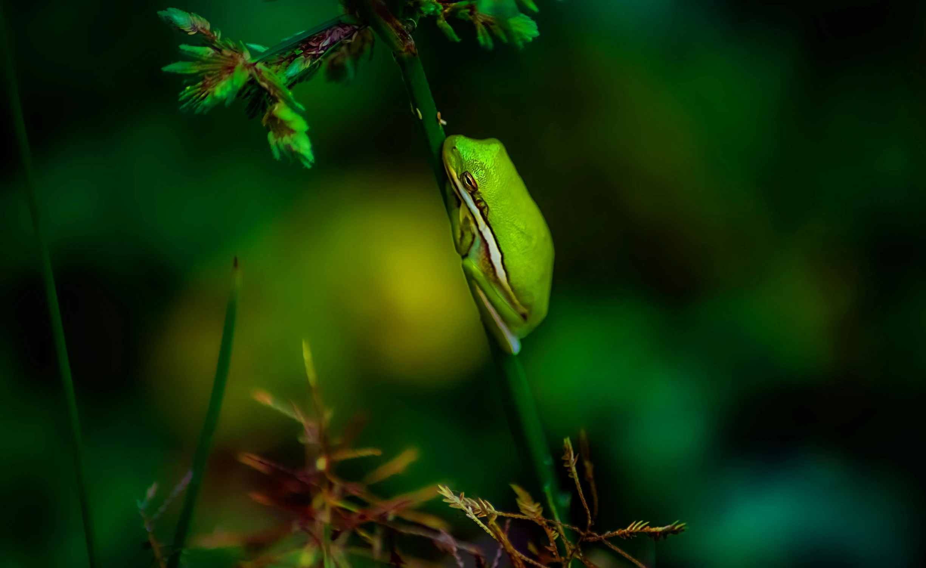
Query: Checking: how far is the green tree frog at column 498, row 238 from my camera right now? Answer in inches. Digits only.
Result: 5.9
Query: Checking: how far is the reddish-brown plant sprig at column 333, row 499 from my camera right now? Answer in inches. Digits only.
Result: 4.6
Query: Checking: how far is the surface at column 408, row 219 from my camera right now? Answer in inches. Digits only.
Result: 7.4
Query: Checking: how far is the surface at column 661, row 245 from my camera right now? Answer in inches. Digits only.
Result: 7.4
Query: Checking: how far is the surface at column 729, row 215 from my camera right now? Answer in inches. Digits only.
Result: 7.3
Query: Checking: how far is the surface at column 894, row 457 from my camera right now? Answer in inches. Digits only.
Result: 6.6
